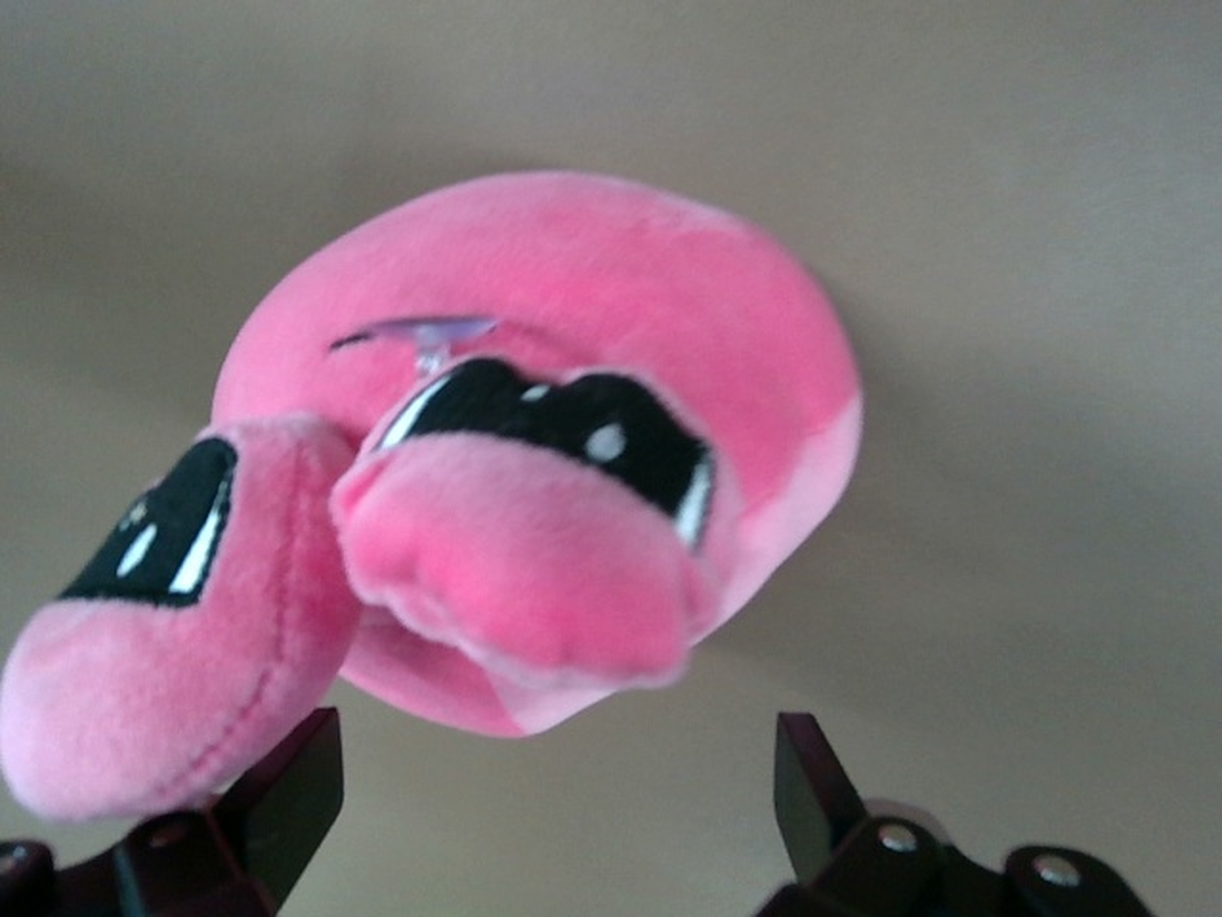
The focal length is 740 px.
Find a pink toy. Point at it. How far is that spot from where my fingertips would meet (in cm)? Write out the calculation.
Where the fingertips would meet: pixel (567, 730), depth ≈ 16.4 cm
Pink toy: pixel (531, 425), depth ≈ 12.3 cm
Ahead = object depth − fingertip depth = 12.3 − 16.4 = -4.1 cm
Right of the fingertips ≈ -0.3 cm
Down from the fingertips ≈ -6.6 cm
Total distance = √(ahead² + right² + down²) = √((-4.1)² + (-0.3)² + (-6.6)²) = 7.8 cm
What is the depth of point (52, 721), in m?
0.105
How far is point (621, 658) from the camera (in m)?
0.107
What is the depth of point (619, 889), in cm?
39.3
